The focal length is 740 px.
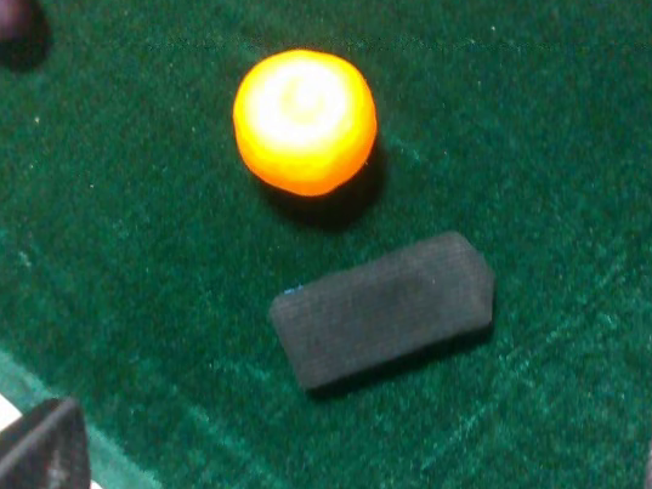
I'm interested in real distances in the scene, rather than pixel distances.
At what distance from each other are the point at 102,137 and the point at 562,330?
0.935 feet

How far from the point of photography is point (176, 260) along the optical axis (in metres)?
0.42

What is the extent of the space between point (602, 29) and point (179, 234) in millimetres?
274

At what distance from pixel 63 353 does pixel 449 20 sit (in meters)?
0.29

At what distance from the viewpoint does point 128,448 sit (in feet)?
1.36

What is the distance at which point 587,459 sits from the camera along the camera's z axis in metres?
0.42

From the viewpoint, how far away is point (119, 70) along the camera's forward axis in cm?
43.1

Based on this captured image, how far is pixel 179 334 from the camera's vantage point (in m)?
0.42

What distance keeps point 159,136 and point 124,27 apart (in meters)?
0.07

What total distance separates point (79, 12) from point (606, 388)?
1.212 ft

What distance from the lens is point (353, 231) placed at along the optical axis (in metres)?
0.42

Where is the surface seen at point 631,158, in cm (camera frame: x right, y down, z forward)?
(17.8, -5.0, 43.1)

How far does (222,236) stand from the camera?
0.42 metres

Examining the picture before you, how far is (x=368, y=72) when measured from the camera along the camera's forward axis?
0.43 m

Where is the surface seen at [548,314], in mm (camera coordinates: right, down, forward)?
(128, 40, 423)

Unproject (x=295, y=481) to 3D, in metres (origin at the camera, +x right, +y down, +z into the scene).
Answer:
(-0.017, 0.132, 0.414)

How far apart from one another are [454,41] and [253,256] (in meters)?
0.17

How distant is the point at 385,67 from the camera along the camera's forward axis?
43.2 centimetres
